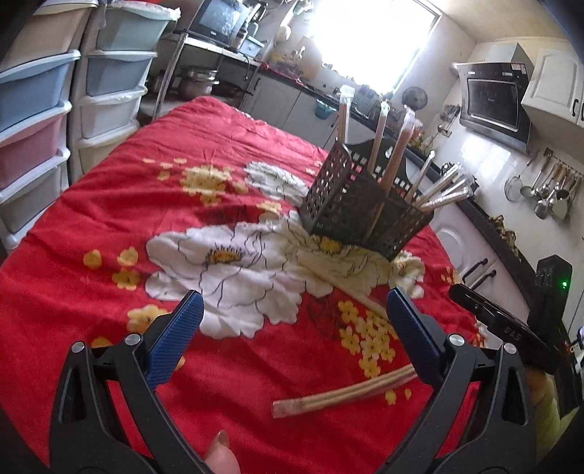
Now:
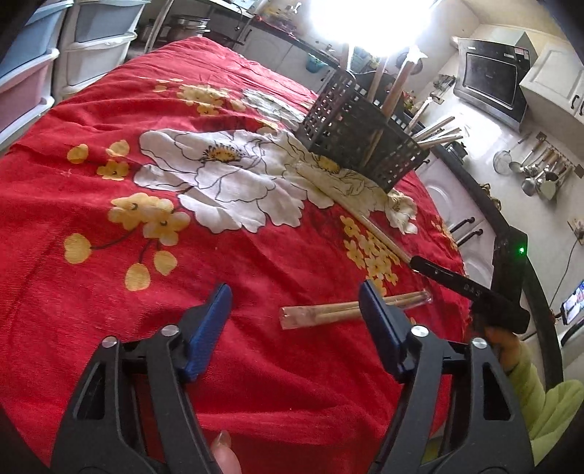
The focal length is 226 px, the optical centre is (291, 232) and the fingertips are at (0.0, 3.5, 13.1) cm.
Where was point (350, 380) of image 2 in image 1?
[334, 454]
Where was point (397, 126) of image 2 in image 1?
[399, 194]
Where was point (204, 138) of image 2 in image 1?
[206, 240]
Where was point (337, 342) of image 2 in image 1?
[322, 424]
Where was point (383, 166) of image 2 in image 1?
[387, 235]
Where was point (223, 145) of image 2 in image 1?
[223, 247]
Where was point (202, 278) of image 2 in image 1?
[204, 378]
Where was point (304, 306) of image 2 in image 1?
[293, 398]
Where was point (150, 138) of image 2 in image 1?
[156, 246]
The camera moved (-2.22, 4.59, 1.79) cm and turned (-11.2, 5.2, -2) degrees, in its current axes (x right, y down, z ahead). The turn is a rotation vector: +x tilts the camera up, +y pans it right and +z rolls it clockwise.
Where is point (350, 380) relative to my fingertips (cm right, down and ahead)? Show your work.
Match in image 1: (334, 454)
Lens distortion: large, but it has little effect on this depth
Without the rotation = (334, 454) rotated by (11.2, -5.2, 2) degrees = (302, 379)
Parallax in x = 302 − 350 = -48 px
Pixels from centre = 302 − 291 = 11 px
Depth = (focal length × move right − pixels from centre × move ahead) ÷ parallax = (226 × (-2.22) − 11 × 1.79) ÷ (-48) = (-501.72 − 19.69) ÷ (-48) = -521.41 ÷ (-48) = 10.9 cm
Right of the camera ≈ 3.5 cm
Down from the camera ≈ 8.8 cm
Offset = (right, down, depth) − fingertips = (3.5, 8.8, 10.9) − (0.0, 3.5, 13.1) = (3.5, 5.3, -2.2) cm
Would the fingertips close on that exact spot? no
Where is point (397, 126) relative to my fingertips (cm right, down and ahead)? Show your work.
Match in image 1: (399, 194)
Lens distortion: too large to triangulate
Depth by eye ≈ 25.9 cm
Right of the camera ≈ 14.5 cm
Down from the camera ≈ -14.5 cm
Offset = (right, down, depth) − fingertips = (14.5, -14.5, 25.9) − (0.0, 3.5, 13.1) = (14.5, -18.0, 12.8) cm
Would the fingertips close on that exact spot? no
